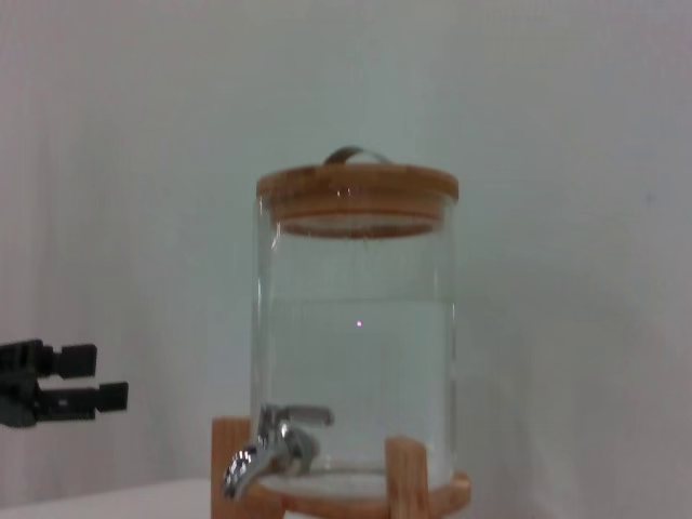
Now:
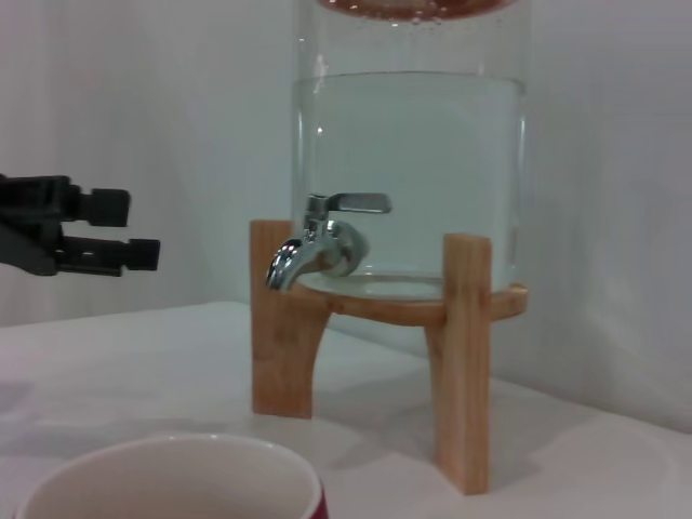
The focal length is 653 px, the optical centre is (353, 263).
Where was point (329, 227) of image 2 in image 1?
[282, 432]
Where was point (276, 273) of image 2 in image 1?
[231, 479]
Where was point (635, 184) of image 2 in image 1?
[561, 375]
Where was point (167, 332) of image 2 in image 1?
[129, 518]
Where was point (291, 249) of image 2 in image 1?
[246, 456]
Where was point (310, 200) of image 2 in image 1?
[264, 410]
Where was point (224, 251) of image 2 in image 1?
[190, 426]
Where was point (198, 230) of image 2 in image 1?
[166, 405]
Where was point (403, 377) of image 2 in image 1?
out of view
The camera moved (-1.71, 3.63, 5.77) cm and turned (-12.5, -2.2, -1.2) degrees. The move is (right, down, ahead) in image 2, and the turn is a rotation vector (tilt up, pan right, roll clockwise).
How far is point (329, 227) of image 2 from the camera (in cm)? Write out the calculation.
Same point in image 1: (282, 432)
Lens distortion: small
Corrected for the turn = (282, 432) rotated by (12.5, 2.2, 1.2) degrees = (307, 284)
Parallax in y = 284 - 227 = 57 px
Pixels from centre = 284 - 263 = 21 px
Depth = (focal length × move down - pixels from centre × move ahead) / parallax = (653 × 3.63 - 21 × 5.77) / 57 = (2370.39 - 121.17) / 57 = 2249.22 / 57 = 39.5 cm
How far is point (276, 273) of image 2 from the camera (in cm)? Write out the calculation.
Same point in image 1: (231, 479)
Lens distortion: small
Corrected for the turn = (231, 479) rotated by (12.5, 2.2, 1.2) degrees = (259, 326)
Parallax in y = 326 - 273 = 53 px
Pixels from centre = 326 - 263 = 63 px
Depth = (focal length × move down - pixels from centre × move ahead) / parallax = (653 × 3.63 - 63 × 5.77) / 53 = (2370.39 - 363.51) / 53 = 2006.88 / 53 = 37.9 cm
